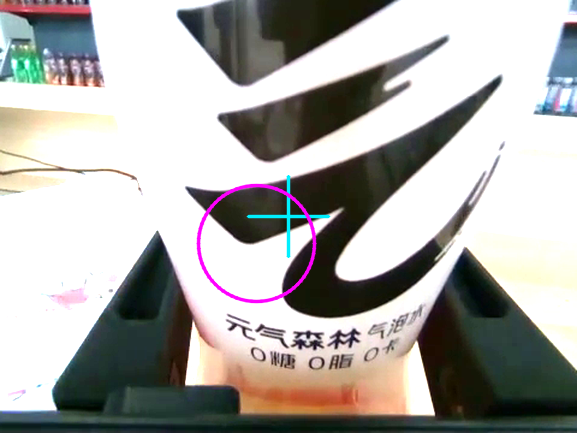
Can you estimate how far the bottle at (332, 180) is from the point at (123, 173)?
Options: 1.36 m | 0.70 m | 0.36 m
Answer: 0.70 m
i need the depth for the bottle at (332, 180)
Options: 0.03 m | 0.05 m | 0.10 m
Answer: 0.05 m
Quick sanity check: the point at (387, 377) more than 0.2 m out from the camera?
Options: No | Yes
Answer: No
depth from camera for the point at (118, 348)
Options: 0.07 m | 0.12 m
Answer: 0.07 m
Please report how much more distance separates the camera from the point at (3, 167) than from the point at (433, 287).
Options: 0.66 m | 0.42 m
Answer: 0.66 m
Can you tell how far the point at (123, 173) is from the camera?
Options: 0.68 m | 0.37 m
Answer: 0.68 m
